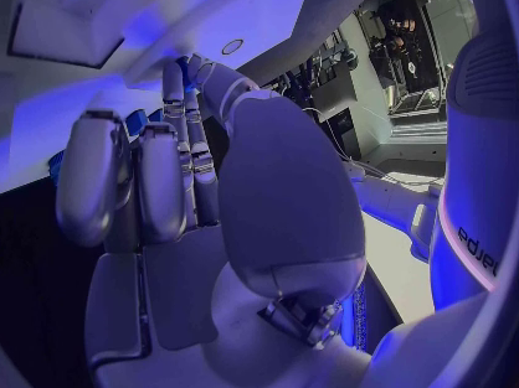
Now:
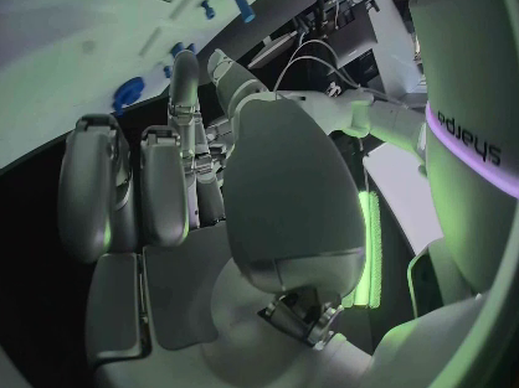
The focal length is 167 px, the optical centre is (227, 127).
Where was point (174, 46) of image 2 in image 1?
[134, 112]
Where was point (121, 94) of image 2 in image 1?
[60, 162]
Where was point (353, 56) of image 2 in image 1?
[332, 112]
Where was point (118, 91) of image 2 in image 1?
[57, 157]
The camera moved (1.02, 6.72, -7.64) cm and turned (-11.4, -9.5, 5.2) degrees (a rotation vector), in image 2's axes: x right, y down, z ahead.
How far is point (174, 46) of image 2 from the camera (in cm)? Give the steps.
Same point in image 1: (134, 112)
Lens distortion: too large to triangulate
Depth by eye ≈ 25.5 cm
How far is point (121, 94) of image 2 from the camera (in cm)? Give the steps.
Same point in image 1: (60, 162)
Lens distortion: too large to triangulate
Depth by eye ≈ 26.0 cm
